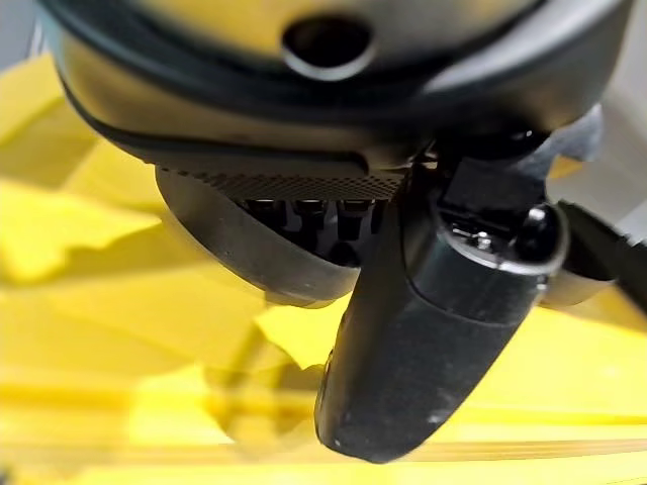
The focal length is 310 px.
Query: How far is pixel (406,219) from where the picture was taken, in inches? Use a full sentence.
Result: The camera is separated from pixel (406,219) by 2.5 in.
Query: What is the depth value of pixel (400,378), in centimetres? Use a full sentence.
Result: The estimated depth of pixel (400,378) from the camera is 7.2 cm.
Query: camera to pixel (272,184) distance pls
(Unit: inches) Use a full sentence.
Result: The depth of pixel (272,184) is 3.1 in.
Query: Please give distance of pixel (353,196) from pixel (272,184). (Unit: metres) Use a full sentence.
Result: Measured in 3D, the distance from pixel (353,196) to pixel (272,184) is 0.021 m.
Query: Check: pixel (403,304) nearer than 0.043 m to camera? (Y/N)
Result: N
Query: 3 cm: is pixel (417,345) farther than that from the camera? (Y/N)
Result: Y
